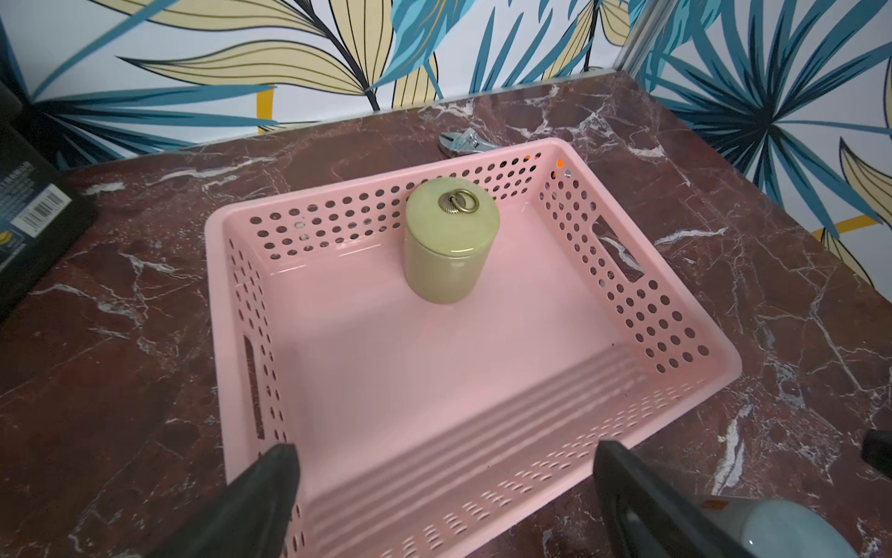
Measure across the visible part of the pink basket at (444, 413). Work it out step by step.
Actual size ≈ 34.6 cm
Edge pixels: (220, 406), (700, 306)
Size in pixels = √((700 − 220)² + (406 − 306)²) = 490 px
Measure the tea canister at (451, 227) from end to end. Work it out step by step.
Actual size ≈ 10.9 cm
Edge pixels: (448, 303), (454, 178)
Size in pixels = √((454 − 448)² + (303 − 178)²) = 125 px
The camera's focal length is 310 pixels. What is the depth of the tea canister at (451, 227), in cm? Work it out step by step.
Distance = focal length × actual size / size in pixels = 310 × 10.9 / 125 = 27.0 cm
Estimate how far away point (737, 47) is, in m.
0.50
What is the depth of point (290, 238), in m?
0.28
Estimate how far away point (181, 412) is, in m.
0.24
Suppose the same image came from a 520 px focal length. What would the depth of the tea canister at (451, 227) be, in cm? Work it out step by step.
Distance = focal length × actual size / size in pixels = 520 × 10.9 / 125 = 45.3 cm
